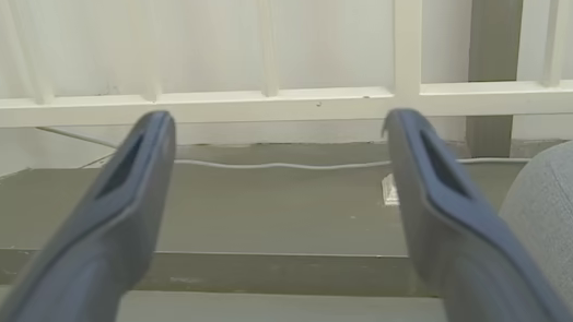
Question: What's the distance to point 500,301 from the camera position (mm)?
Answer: 74

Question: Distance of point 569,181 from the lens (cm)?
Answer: 47.8

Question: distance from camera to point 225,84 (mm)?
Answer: 1109

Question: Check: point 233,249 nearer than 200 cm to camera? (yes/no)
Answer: Yes.

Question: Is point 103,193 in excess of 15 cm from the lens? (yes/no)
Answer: No.

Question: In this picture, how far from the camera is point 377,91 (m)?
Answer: 0.829

